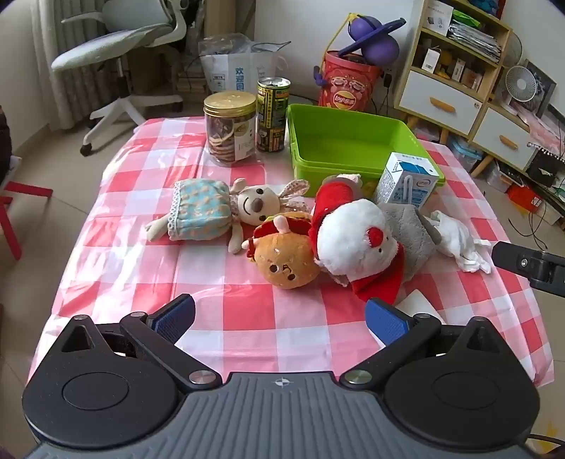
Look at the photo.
The point at (285, 233) has a depth from the camera of 25 centimeters.
The point at (235, 86) lies at a distance from the point at (355, 347) of about 111 centimeters.
From the viewpoint of this photo, the point at (78, 222) is 69 centimeters away.
Comparing the point at (182, 287) with the point at (249, 61), the nearer to the camera is the point at (182, 287).
The point at (78, 222) lies at a distance from the point at (281, 95) of about 77 centimeters.
distance from the point at (182, 287) to the point at (249, 61) is roughly 104 centimeters
